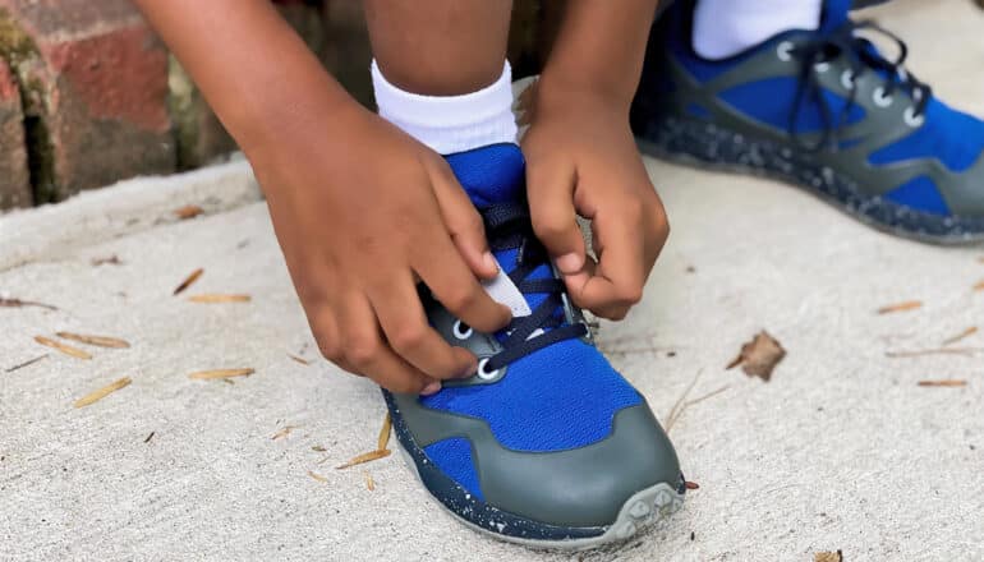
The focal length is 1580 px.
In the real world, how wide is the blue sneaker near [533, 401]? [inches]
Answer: The physical width of the blue sneaker near [533, 401] comes out to 3.3 inches.
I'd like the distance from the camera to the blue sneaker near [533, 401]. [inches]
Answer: Along the camera's viewing axis, the blue sneaker near [533, 401] is 22.6 inches out.
